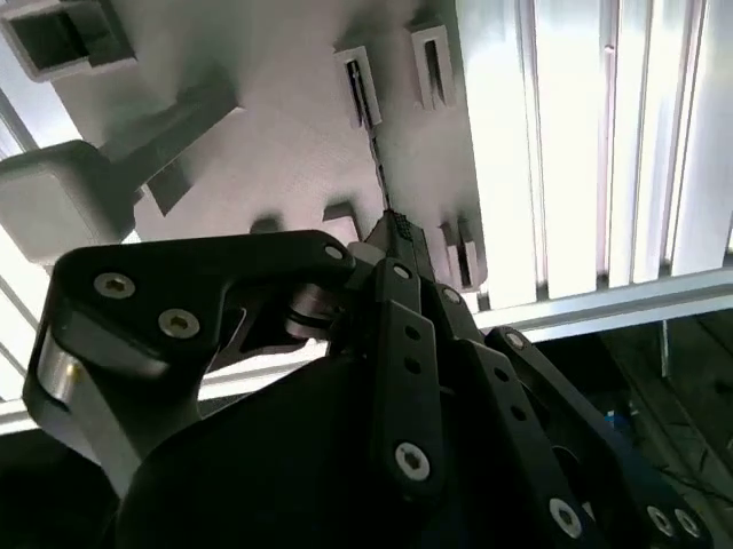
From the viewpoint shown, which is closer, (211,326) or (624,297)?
(211,326)

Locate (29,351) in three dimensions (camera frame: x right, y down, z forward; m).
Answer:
(-0.255, 0.061, 0.341)

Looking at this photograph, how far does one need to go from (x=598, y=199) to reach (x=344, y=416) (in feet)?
0.813

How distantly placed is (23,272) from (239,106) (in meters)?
0.198

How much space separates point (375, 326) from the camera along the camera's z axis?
9.7 centimetres

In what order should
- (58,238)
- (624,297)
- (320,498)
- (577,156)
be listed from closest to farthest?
(320,498)
(58,238)
(577,156)
(624,297)

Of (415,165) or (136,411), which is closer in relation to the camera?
(136,411)

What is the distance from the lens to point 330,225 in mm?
260

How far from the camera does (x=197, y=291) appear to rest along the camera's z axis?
84mm

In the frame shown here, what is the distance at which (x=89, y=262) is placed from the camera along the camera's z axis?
0.078 m

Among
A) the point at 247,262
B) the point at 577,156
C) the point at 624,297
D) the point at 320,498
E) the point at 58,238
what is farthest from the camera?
the point at 624,297

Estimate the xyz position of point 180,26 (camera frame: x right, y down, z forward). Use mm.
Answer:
(-89, -118, 217)

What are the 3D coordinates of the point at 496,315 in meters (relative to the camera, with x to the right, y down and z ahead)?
(0.092, 0.031, 0.316)

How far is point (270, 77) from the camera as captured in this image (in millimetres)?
229

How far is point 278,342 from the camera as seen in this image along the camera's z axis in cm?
11.1

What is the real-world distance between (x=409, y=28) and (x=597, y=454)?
0.196 meters

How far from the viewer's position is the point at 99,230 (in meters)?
0.121

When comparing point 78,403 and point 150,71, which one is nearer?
point 78,403

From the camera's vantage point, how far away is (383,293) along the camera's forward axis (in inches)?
4.27

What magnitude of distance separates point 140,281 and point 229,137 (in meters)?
0.184

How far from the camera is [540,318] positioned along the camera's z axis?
319 millimetres

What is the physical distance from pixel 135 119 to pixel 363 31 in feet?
0.424

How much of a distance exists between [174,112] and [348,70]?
8.1 centimetres
